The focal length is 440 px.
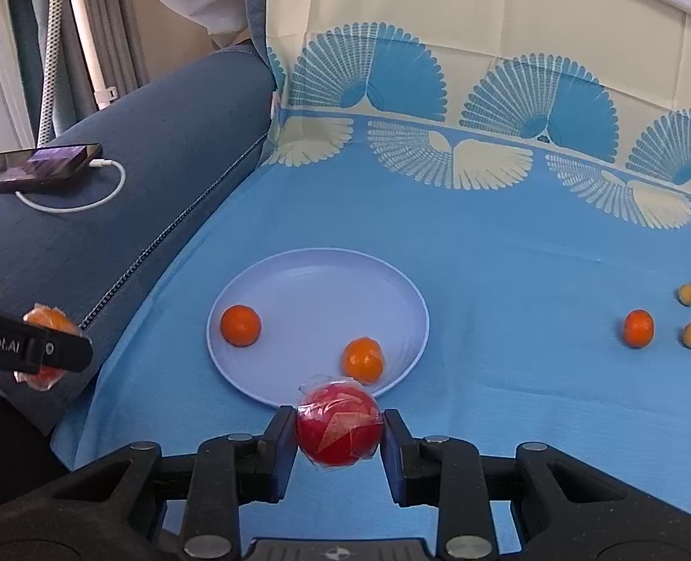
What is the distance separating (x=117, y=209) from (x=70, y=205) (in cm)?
5.7

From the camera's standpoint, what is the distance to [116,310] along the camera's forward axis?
401 mm

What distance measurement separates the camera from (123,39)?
901mm

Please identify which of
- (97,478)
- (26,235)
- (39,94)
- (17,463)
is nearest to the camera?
(97,478)

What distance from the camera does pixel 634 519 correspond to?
0.174 feet

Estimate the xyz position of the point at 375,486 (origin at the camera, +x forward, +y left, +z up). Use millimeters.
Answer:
(300, -23, -150)

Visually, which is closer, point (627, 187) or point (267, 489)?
point (267, 489)

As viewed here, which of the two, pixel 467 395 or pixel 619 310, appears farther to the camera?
pixel 619 310

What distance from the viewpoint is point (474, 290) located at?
0.461 meters

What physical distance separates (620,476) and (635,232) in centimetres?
39.1

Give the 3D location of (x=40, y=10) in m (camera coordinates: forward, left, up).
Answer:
(0.637, 0.634, 0.588)

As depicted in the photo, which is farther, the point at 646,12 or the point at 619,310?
the point at 646,12

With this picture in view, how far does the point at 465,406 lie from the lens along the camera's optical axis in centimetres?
35.0

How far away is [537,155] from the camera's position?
67.9 cm

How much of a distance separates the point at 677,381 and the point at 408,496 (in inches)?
16.29

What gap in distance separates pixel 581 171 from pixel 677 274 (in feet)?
0.839

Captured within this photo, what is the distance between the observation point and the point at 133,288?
42.9cm

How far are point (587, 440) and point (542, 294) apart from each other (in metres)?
0.181

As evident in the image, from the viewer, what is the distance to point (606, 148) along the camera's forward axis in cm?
64.9

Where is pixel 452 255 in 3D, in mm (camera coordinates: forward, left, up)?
(507, -124, 30)

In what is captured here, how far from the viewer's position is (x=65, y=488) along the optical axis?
0.214ft

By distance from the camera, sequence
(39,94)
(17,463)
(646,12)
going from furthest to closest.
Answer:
(39,94) > (646,12) > (17,463)

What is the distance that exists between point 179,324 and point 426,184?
0.394 metres
